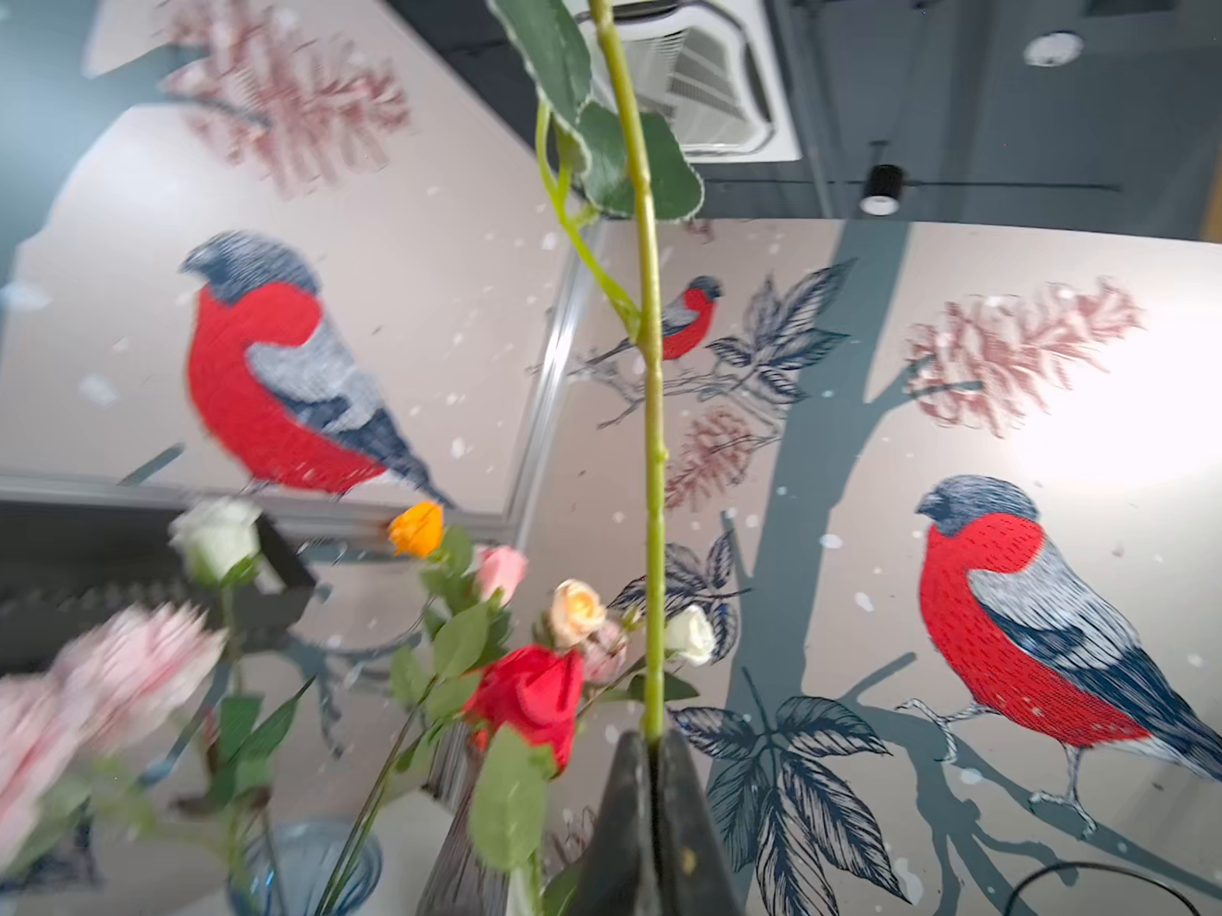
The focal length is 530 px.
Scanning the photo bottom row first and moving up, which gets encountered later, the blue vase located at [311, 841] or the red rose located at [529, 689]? The red rose
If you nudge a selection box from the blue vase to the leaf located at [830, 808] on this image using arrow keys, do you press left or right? Right
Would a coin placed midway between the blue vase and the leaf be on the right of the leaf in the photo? No
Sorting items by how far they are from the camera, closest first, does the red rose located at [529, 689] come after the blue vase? No
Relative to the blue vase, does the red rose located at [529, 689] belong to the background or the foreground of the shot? The foreground
